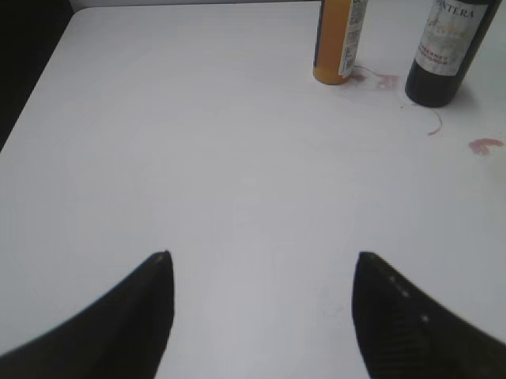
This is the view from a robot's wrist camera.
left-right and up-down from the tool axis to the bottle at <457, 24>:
19 cm to the right, 8 cm up
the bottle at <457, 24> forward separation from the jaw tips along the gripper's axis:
31 cm
